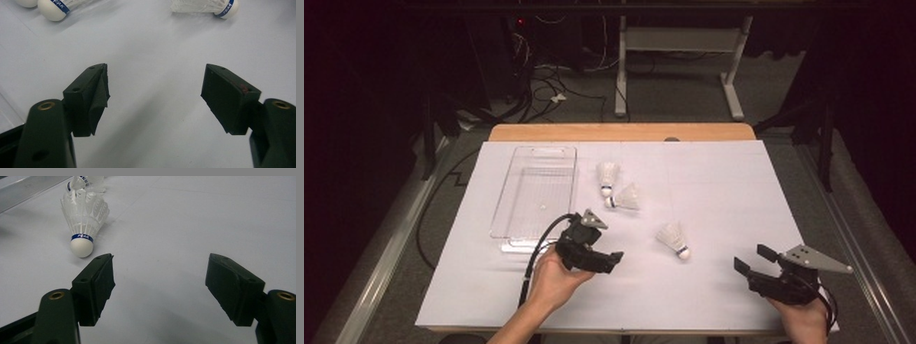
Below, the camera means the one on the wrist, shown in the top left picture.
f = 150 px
From this vantage point, how far off is the shuttlecock at x=52, y=7?
A. 2 centimetres
B. 8 centimetres
C. 4 centimetres
D. 15 centimetres
D.
Which one is closer up, the spot at pixel x=71, y=160 or the spot at pixel x=190, y=143?
A. the spot at pixel x=190, y=143
B. the spot at pixel x=71, y=160
B.
Which one's further back, the spot at pixel x=125, y=150 or the spot at pixel x=160, y=10?
A. the spot at pixel x=125, y=150
B. the spot at pixel x=160, y=10
B.
Between the spot at pixel x=138, y=35 and the spot at pixel x=119, y=98, which is at greater depth?
A. the spot at pixel x=119, y=98
B. the spot at pixel x=138, y=35
B.
